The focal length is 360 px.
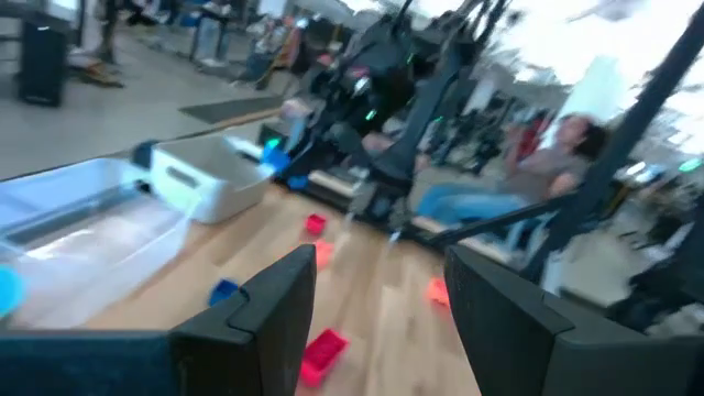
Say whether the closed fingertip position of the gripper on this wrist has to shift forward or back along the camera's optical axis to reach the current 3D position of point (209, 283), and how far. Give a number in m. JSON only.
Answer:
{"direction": "forward", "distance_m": 0.326}

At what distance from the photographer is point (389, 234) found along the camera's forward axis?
0.765 metres

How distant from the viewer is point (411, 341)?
0.482 meters

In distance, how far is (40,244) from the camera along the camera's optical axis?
0.388 metres

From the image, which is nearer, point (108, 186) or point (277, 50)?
point (108, 186)

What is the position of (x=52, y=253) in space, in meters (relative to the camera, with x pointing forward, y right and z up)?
(0.383, -0.329, -0.057)

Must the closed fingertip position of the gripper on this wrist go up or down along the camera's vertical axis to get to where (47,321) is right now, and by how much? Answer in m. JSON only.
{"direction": "down", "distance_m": 0.088}

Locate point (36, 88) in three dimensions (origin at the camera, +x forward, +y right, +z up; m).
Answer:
(2.609, -2.349, 0.836)

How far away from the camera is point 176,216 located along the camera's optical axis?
0.533 metres

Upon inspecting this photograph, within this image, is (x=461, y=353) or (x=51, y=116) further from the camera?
(x=51, y=116)

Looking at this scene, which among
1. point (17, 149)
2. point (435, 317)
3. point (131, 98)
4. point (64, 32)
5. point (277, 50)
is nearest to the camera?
point (435, 317)

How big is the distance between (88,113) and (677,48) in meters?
3.533

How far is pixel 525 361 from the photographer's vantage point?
6.7 centimetres

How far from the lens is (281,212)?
671 millimetres

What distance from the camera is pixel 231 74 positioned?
534.6 centimetres

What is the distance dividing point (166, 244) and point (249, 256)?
0.109 meters

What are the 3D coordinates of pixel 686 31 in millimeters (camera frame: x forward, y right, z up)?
(576, 541, 277)

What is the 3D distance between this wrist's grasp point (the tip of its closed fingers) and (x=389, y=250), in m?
0.595

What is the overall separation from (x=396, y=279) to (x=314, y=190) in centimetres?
29.1

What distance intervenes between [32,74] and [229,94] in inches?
99.95

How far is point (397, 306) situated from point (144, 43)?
20.424 ft

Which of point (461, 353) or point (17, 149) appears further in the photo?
point (17, 149)

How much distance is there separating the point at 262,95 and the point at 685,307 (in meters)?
5.267

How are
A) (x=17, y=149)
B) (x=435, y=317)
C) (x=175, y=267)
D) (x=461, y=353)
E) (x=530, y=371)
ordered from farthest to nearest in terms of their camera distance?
(x=17, y=149), (x=435, y=317), (x=461, y=353), (x=175, y=267), (x=530, y=371)

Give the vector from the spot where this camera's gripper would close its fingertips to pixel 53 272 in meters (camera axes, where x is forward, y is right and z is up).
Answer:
(0.254, -0.321, -0.054)

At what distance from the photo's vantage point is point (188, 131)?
130.64 inches

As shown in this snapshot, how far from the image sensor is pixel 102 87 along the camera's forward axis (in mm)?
3476
